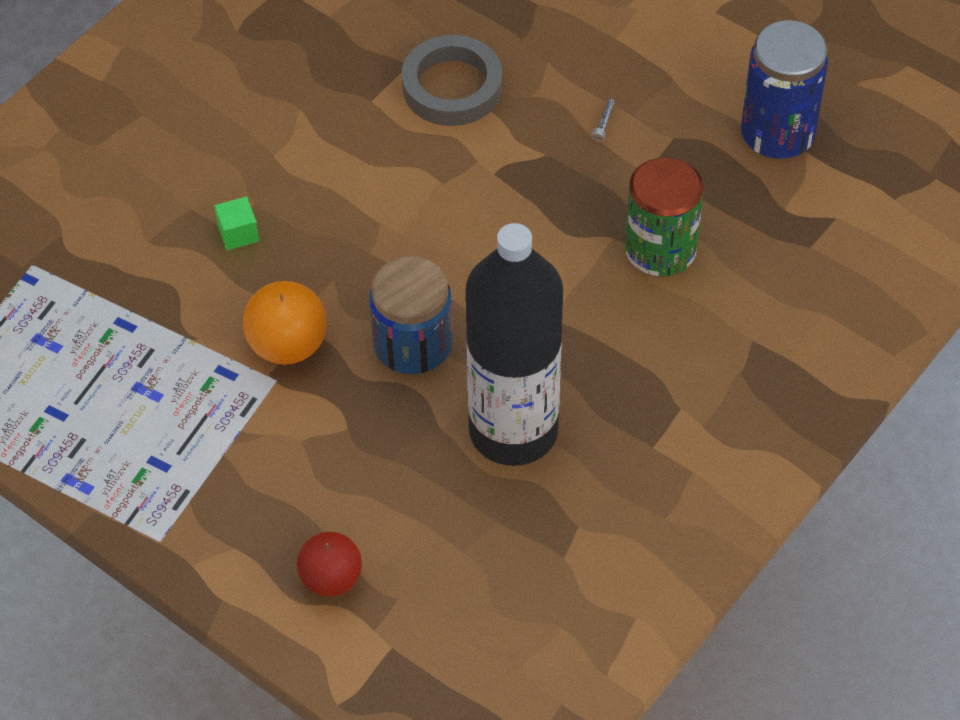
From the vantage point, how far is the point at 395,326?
7.443 ft

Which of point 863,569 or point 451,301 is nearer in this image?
point 451,301

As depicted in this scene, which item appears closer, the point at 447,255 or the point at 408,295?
the point at 408,295

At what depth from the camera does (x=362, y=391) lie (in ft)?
7.63

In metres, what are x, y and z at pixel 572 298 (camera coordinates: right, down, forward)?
(0.094, -0.063, 2.387)

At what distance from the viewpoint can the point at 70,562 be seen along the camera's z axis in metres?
3.10

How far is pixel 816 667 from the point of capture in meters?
3.00

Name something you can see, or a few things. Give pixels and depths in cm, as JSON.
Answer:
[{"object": "cube", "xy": [236, 223], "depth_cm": 240.0}, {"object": "can", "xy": [663, 216], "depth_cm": 231.3}]

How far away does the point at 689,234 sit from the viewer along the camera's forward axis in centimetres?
235.2

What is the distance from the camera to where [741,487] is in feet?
7.42

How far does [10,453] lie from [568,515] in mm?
548

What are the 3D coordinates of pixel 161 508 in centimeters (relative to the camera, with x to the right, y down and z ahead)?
(-30.6, 14.3, 225.3)

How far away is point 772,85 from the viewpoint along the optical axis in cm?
238.8

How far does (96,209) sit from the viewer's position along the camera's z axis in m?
2.46

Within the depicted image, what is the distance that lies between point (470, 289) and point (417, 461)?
249mm

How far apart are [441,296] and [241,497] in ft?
0.90

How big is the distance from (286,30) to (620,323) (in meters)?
0.53
